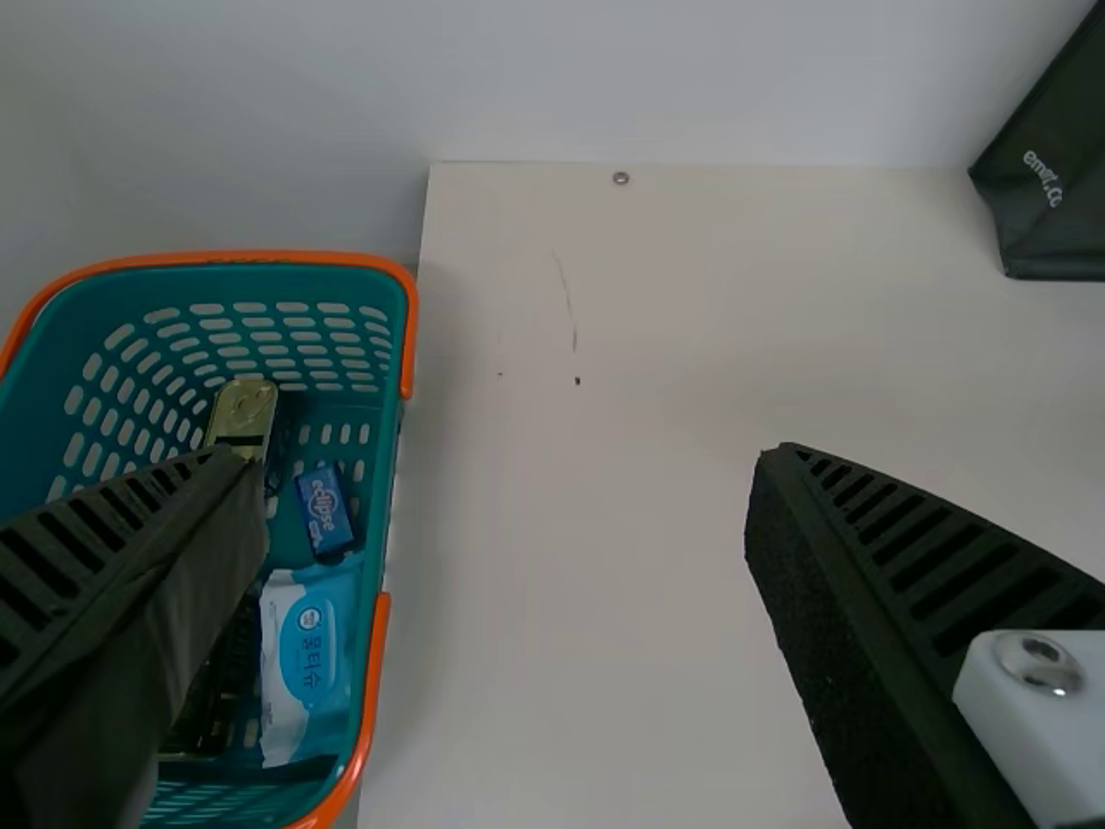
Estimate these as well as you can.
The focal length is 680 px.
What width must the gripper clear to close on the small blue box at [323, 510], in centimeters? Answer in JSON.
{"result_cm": 3.7}
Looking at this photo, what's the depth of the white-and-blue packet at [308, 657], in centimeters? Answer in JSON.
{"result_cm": 48.9}
